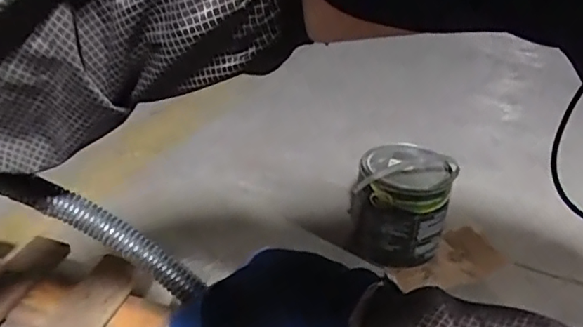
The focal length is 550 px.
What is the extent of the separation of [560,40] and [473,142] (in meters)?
1.311

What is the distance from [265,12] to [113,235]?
7.98 inches

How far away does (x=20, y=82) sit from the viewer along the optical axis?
266mm

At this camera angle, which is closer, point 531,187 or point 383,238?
point 383,238

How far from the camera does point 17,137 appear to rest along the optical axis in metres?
0.291

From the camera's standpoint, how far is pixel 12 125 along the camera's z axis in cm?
28.6

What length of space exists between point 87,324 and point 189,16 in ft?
1.745

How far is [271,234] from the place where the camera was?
3.431ft

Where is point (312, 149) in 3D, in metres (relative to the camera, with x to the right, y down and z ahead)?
(0.051, -0.034, 1.349)

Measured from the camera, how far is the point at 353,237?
0.989 m

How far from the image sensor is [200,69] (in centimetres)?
26.1

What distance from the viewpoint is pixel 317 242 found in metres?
1.019

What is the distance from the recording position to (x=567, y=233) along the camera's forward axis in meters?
1.060

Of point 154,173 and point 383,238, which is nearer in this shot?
point 383,238

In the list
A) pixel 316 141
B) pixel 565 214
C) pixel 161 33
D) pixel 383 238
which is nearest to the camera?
pixel 161 33

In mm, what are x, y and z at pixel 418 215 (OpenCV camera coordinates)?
(209, 86, 899)

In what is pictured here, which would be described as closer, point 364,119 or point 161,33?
point 161,33

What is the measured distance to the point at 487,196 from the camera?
117.0 cm

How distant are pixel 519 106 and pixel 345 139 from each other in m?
0.515

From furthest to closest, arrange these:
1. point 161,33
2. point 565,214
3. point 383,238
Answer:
point 565,214, point 383,238, point 161,33

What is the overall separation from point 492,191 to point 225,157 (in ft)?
1.921

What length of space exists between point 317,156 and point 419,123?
0.320 metres

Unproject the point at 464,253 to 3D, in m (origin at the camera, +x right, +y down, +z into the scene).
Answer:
(0.303, 0.158, 0.960)
